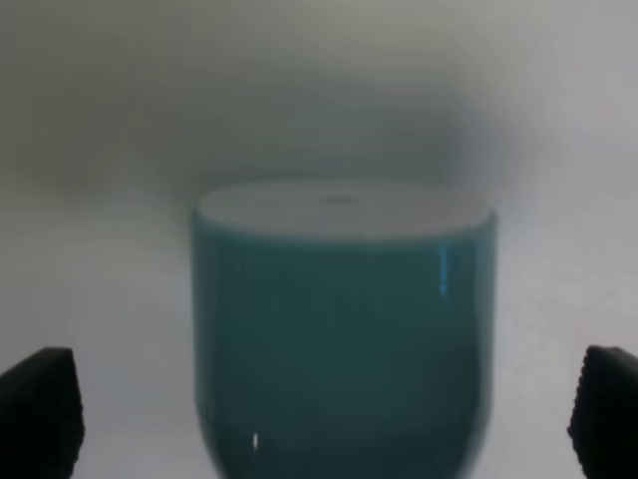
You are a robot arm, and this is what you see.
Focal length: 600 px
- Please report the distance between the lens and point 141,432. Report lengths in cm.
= 18.5
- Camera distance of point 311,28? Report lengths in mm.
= 161
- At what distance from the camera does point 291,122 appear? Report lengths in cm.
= 16.6
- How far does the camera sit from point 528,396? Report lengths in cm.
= 18.1
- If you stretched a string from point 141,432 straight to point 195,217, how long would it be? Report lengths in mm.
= 69
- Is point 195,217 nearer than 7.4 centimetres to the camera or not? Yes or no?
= No
